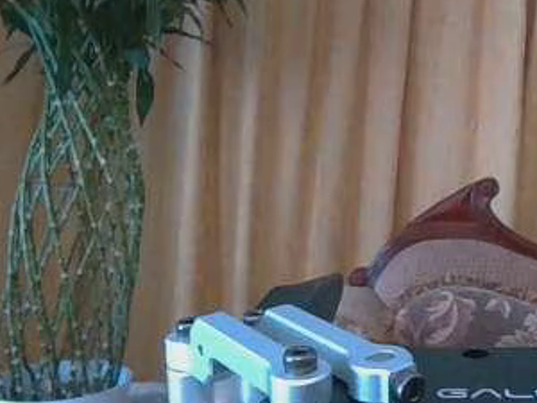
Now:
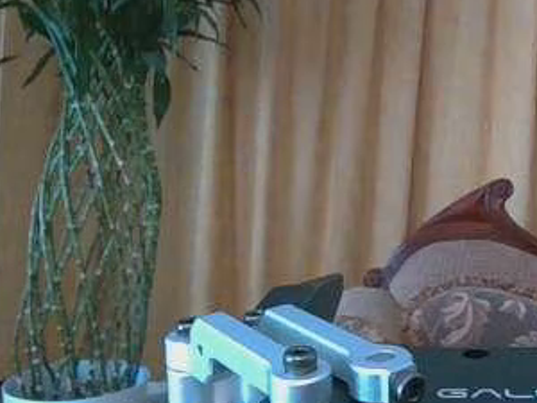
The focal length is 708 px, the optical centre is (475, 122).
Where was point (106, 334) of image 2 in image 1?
[87, 334]
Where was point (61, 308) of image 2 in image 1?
[42, 308]
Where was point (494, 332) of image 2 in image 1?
[480, 331]
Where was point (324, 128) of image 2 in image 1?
[310, 126]
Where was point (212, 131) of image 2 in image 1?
[196, 130]
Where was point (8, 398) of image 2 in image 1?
out of view
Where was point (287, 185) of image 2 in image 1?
[272, 184]
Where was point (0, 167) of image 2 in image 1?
out of view
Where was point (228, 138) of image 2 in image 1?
[212, 137]
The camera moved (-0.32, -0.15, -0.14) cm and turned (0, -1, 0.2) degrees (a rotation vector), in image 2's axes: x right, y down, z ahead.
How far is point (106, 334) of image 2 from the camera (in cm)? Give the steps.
Match in image 1: (87, 334)
Lens distortion: small
With the camera's turn undone = (87, 334) rotated by (0, 1, -0.2) degrees = (104, 333)
Disparity in x = 104 − 106 = -2 px, too small to triangulate
Depth ≈ 176.6 cm
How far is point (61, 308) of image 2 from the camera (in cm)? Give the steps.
Match in image 1: (42, 308)
Lens distortion: too large to triangulate
Depth ≈ 170.8 cm
